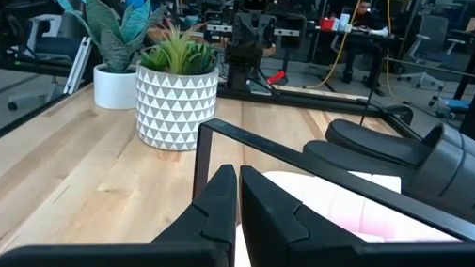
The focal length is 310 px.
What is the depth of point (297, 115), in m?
0.721
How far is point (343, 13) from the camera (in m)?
4.725
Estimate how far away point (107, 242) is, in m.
0.306
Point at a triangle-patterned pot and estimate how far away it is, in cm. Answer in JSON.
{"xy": [175, 97], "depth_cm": 45.3}
